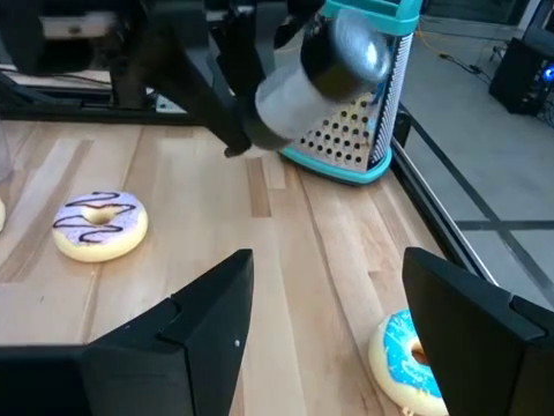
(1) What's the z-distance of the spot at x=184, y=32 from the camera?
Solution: Depth: 186 millimetres.
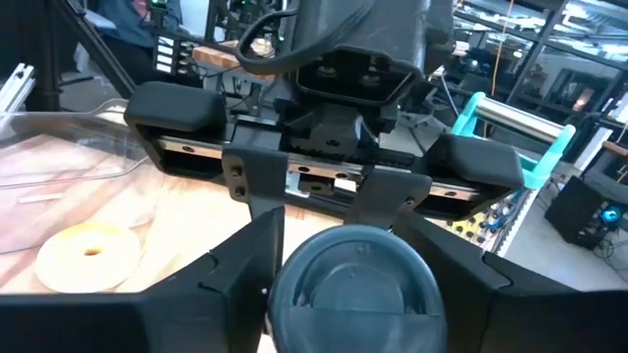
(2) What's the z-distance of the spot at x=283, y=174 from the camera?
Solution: Depth: 140 millimetres.
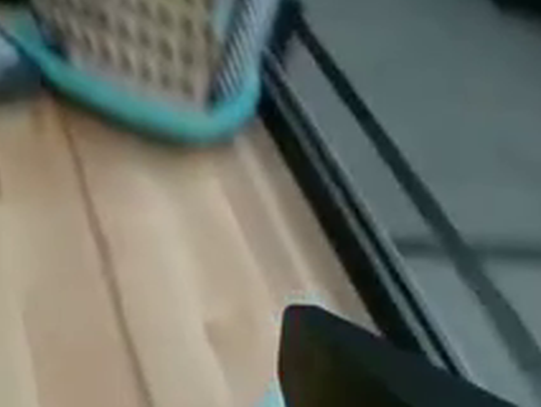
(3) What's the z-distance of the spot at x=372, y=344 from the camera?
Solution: Depth: 99 millimetres.
